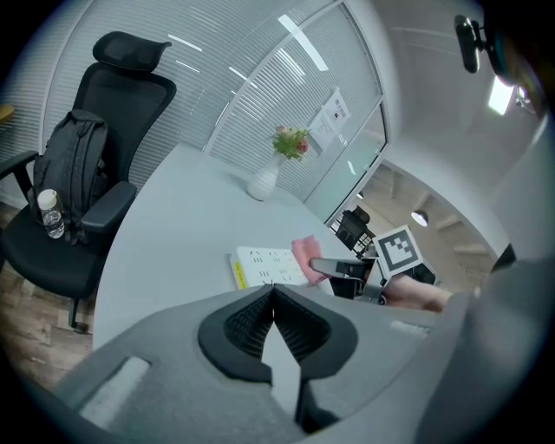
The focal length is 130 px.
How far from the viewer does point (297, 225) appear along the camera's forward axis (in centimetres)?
57.0

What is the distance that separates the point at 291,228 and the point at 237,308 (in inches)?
17.18

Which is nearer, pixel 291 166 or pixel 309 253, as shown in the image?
pixel 309 253

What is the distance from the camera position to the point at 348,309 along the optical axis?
2.44 inches

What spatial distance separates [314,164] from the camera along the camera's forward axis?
1.17m

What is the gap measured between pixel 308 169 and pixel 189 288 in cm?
125.6

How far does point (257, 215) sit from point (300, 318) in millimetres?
357

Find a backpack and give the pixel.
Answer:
(75, 169)

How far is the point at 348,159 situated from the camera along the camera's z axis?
4.794 feet

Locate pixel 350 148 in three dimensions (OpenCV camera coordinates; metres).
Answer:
(0.894, -0.857, 1.329)

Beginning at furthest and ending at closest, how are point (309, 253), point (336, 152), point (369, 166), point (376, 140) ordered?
point (369, 166) → point (376, 140) → point (336, 152) → point (309, 253)

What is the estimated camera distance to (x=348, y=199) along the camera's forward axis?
2.01m

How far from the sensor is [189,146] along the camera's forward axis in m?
0.60

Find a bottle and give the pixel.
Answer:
[52,213]

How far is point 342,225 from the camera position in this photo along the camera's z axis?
1991 mm

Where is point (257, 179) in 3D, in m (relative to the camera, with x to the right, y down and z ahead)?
(-0.072, -0.160, 0.491)

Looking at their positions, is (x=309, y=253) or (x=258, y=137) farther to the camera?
(x=258, y=137)

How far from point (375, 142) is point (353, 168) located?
2.105 ft

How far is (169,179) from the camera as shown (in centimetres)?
27.1
